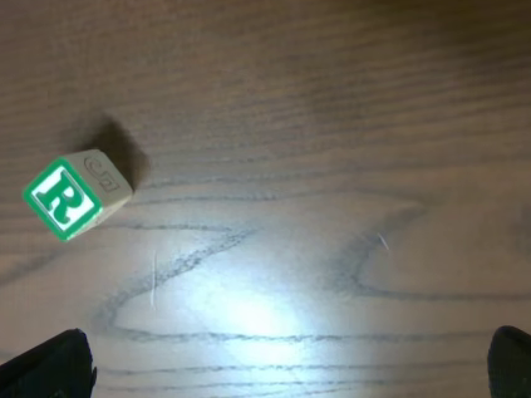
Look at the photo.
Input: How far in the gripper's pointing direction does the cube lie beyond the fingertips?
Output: 95 mm
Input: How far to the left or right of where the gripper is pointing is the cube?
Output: 91 mm left
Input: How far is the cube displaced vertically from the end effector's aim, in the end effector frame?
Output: 4 mm up
